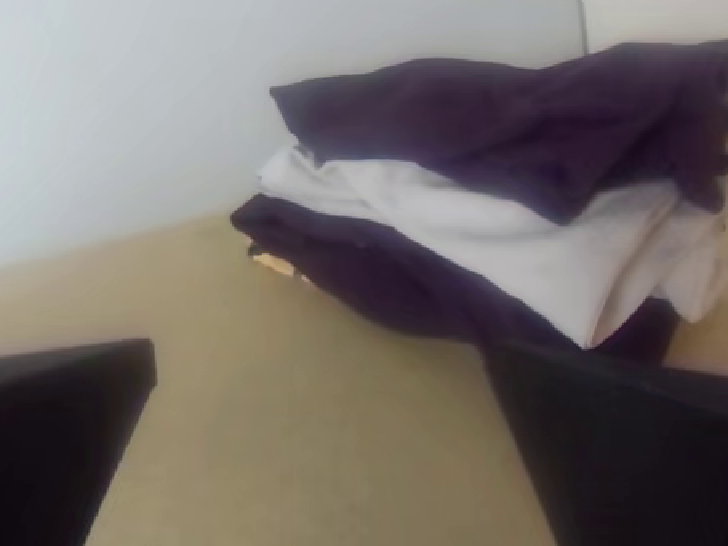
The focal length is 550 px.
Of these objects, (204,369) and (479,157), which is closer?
(479,157)

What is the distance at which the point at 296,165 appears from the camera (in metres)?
0.346

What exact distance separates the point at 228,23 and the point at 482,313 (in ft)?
1.735

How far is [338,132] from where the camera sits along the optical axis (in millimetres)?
325

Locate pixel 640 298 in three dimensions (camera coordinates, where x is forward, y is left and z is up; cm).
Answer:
(21.6, -11.9, -1.3)

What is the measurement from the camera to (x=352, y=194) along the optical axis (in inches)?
12.82

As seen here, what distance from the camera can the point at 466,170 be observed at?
0.898 feet

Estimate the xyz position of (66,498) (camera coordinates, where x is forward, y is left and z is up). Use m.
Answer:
(0.070, 0.044, -0.036)

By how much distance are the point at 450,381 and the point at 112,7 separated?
582 millimetres

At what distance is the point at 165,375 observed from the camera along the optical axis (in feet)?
1.066

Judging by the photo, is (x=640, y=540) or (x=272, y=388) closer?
(x=640, y=540)

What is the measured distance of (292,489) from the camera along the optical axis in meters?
0.237

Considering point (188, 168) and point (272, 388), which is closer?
point (272, 388)

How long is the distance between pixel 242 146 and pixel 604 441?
670 mm

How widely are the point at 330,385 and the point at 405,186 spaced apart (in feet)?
0.380

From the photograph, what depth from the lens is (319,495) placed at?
0.232 metres

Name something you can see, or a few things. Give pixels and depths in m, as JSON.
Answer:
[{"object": "table", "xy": [280, 489], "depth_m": 0.238}]

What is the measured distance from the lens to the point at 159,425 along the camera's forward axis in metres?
0.283
